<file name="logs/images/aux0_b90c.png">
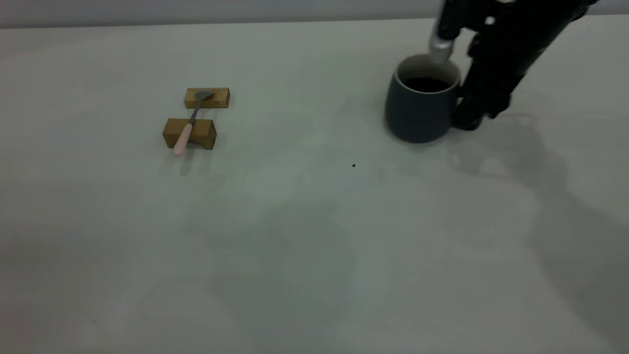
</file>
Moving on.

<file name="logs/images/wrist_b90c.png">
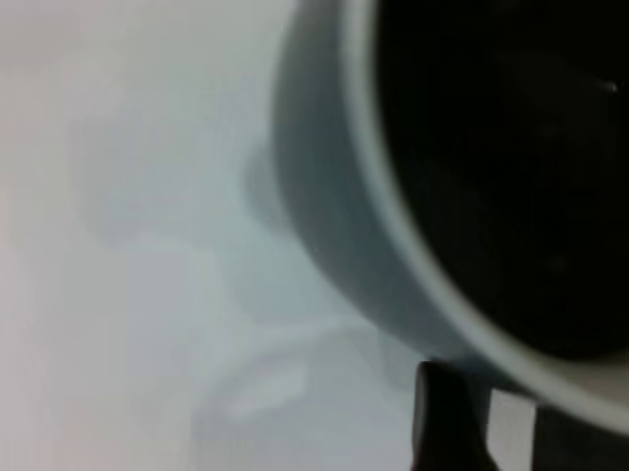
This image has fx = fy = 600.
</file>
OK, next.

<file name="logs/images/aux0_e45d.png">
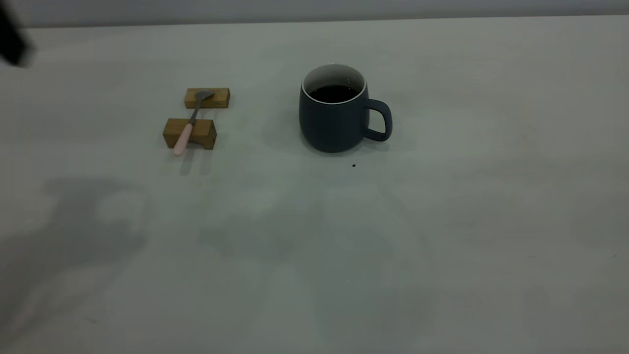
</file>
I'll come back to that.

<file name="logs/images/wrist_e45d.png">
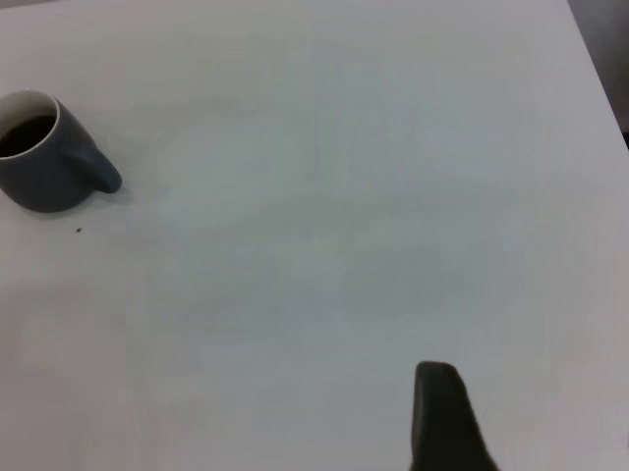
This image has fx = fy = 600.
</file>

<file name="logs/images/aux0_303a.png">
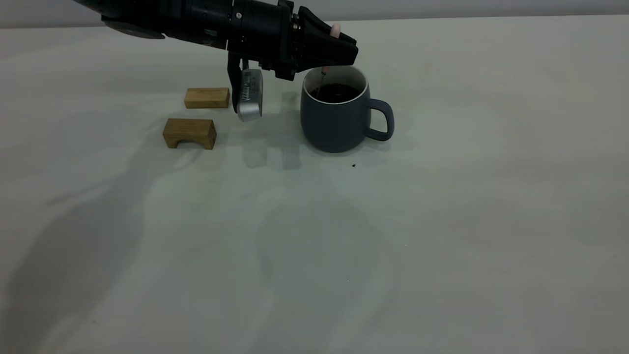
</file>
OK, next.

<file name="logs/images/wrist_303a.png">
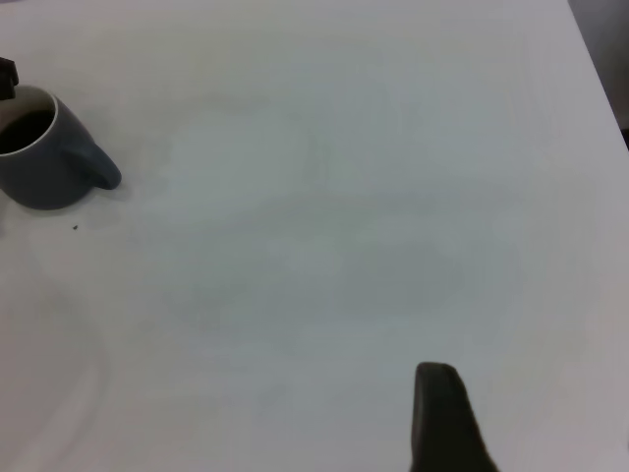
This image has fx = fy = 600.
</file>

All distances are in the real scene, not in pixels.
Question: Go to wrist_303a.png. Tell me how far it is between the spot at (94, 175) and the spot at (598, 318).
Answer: approx 45.5 centimetres

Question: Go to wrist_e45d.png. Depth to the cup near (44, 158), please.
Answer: 51.8 centimetres, roughly.

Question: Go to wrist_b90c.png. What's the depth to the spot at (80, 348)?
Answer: Looks like 16.4 centimetres.

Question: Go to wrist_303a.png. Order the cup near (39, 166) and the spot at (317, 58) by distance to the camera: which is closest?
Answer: The cup near (39, 166), it seems.

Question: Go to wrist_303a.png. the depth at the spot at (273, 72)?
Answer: The depth is 64.4 centimetres.

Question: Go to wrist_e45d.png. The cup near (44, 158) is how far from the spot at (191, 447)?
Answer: Approximately 27.4 centimetres.

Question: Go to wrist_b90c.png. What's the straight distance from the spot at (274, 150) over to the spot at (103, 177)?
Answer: Roughly 4.6 centimetres.

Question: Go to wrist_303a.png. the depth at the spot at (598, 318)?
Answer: Approximately 48.7 centimetres.

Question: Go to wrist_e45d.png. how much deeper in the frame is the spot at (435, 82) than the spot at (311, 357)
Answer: Depth difference is 13.7 centimetres.

